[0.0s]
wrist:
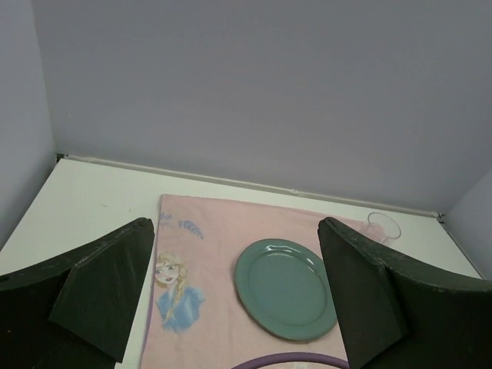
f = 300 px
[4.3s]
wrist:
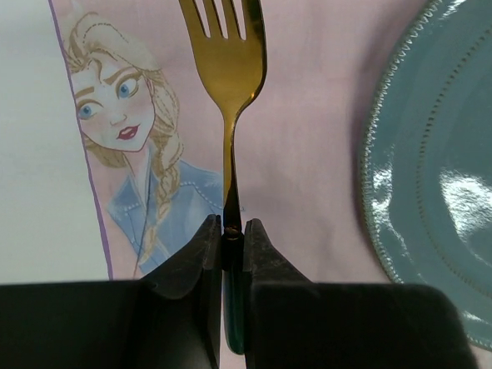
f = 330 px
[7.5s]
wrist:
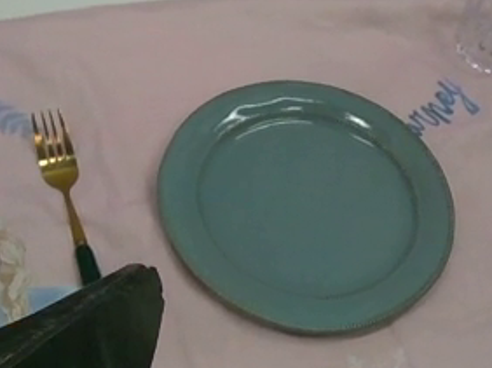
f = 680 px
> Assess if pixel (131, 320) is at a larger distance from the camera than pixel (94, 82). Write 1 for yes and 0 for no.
0
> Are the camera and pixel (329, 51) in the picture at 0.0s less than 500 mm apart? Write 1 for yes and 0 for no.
0
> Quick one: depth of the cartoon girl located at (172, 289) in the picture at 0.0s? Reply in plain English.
Along the camera's viewing axis, the cartoon girl located at (172, 289) in the picture at 0.0s is 529 mm out.
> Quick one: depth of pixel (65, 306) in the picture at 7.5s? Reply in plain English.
In camera coordinates, pixel (65, 306) in the picture at 7.5s has a depth of 120 mm.
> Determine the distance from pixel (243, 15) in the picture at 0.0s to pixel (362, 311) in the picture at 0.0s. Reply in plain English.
Between pixel (243, 15) in the picture at 0.0s and pixel (362, 311) in the picture at 0.0s, the distance is 599 mm.
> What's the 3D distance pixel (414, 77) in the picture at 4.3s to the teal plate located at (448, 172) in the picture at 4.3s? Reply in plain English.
The vector from pixel (414, 77) in the picture at 4.3s to the teal plate located at (448, 172) in the picture at 4.3s has a length of 49 mm.
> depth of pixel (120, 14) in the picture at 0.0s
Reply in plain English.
In camera coordinates, pixel (120, 14) in the picture at 0.0s has a depth of 549 mm.
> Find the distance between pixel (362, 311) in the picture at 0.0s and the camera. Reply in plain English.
By my estimate, pixel (362, 311) in the picture at 0.0s is 97 mm from the camera.
